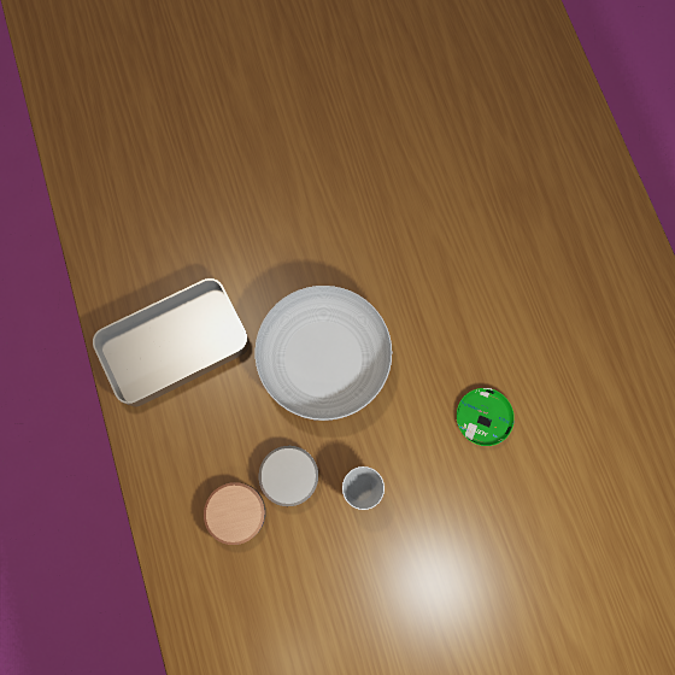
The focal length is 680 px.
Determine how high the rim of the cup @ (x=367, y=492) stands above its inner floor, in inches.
3
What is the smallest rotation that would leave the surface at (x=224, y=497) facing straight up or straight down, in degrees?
0
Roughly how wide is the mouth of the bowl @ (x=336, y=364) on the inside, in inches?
8
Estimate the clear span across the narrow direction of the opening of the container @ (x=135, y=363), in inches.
5
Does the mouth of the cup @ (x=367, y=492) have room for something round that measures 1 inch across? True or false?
True
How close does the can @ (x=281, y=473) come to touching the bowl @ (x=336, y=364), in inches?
2
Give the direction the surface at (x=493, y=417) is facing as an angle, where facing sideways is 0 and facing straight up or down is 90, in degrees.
90
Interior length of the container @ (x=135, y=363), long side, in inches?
8
